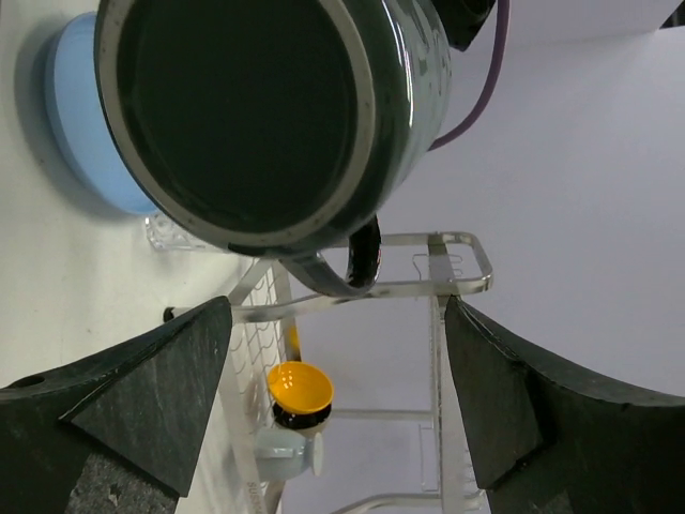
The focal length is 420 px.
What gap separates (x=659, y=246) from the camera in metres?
0.865

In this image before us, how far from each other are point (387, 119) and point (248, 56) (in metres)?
0.034

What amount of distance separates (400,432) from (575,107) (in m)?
0.824

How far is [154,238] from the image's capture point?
51.1cm

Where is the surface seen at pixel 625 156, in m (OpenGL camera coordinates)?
(0.596, 0.213, -0.904)

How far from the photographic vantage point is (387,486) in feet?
2.963

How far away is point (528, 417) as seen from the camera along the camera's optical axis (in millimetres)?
78

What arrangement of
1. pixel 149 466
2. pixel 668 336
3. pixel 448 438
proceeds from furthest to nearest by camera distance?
pixel 668 336, pixel 448 438, pixel 149 466

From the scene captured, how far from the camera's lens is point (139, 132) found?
0.106 meters

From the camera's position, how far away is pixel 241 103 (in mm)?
97

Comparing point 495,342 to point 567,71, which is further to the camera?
point 567,71

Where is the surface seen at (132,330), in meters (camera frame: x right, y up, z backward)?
(-0.244, -0.084, -0.465)

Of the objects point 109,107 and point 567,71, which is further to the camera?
point 567,71

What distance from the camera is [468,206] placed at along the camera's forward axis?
942 mm

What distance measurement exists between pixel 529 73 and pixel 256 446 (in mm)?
969

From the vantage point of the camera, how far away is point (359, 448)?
92.3cm

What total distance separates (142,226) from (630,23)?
1.093 metres
